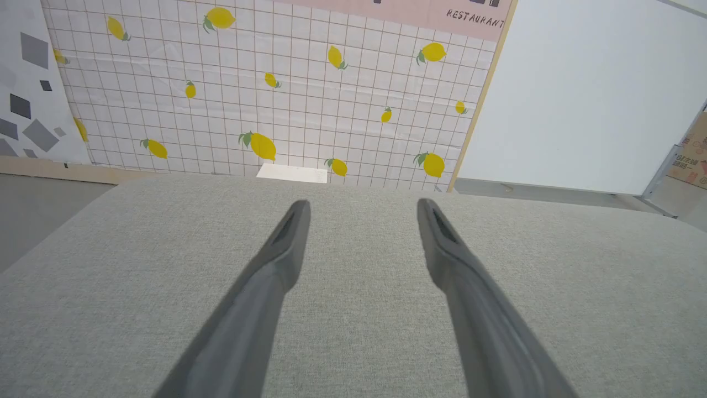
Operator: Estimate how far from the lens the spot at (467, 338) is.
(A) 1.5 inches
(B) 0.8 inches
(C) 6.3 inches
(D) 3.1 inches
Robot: D
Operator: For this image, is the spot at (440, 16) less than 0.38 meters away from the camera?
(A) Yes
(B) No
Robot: B
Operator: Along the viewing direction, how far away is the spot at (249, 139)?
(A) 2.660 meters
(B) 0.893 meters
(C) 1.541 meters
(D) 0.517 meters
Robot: B
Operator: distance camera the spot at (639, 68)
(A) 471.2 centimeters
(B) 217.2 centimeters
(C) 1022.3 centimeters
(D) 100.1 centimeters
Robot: D
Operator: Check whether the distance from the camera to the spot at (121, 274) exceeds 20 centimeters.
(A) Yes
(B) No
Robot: A
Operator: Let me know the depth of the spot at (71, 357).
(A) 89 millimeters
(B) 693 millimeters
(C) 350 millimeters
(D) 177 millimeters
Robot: D
